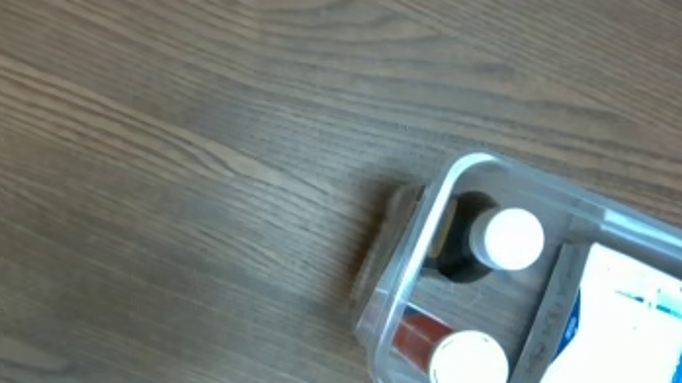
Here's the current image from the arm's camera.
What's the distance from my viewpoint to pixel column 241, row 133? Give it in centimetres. Around 39.9 cm.
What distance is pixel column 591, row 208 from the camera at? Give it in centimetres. It's 44.0 cm away.
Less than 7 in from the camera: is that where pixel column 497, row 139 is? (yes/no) no
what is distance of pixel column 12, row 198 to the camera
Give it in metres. It's 0.366 m away.
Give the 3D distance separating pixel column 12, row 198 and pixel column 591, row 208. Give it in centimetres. Close to 37.0 cm.
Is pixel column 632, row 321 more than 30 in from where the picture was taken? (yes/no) no
